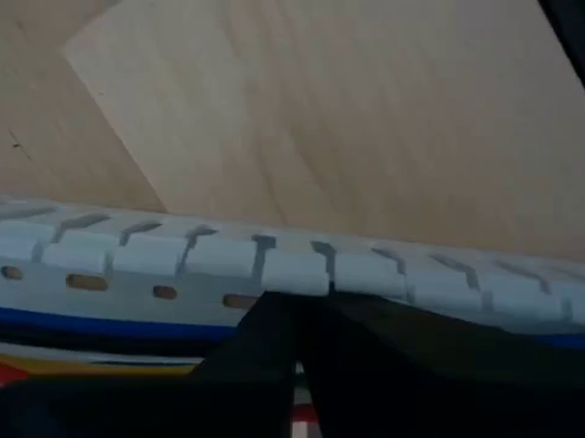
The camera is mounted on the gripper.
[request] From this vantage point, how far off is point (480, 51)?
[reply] 11.4 centimetres
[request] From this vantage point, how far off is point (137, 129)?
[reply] 11.6 centimetres
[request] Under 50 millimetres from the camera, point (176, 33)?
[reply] no
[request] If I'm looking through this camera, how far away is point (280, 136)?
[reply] 11.7 centimetres
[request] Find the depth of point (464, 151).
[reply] 11.7 centimetres
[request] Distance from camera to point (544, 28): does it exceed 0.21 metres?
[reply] no
